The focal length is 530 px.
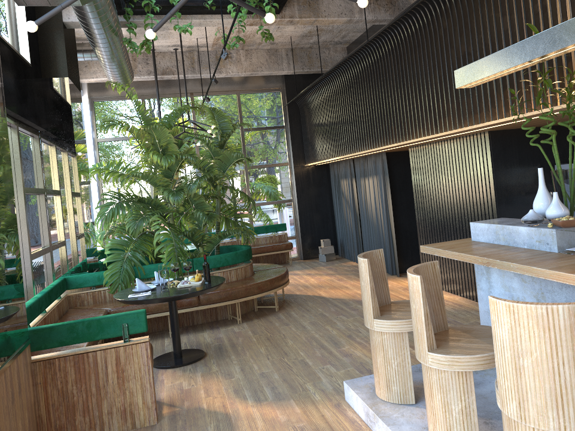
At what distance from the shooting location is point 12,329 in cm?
362

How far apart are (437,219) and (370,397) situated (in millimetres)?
3856

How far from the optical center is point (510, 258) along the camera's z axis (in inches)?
130

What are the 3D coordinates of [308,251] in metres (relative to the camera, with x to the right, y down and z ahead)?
(0.46, 0.77, 11.63)

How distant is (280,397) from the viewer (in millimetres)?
4319

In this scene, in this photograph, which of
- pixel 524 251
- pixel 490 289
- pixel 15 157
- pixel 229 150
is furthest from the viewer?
pixel 229 150

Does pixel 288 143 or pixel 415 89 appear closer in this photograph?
pixel 415 89

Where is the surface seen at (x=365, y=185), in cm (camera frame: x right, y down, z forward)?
(141, -54, 946)

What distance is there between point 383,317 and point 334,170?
7806mm

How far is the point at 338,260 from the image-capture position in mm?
11012

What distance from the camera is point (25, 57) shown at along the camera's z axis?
6035 mm

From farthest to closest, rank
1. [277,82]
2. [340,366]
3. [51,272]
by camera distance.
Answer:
[277,82]
[51,272]
[340,366]

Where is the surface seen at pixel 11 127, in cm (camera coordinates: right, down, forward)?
(-283, -91, 567)

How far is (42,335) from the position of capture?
3.99m

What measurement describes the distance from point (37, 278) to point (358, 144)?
15.6ft

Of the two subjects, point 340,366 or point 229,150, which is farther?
point 229,150

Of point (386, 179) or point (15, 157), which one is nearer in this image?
point (15, 157)

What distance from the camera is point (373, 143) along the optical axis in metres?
7.70

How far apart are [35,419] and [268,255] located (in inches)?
303

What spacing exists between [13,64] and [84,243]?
2.34 metres

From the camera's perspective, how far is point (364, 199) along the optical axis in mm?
9652

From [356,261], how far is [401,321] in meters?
6.95

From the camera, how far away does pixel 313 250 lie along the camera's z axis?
11655 mm
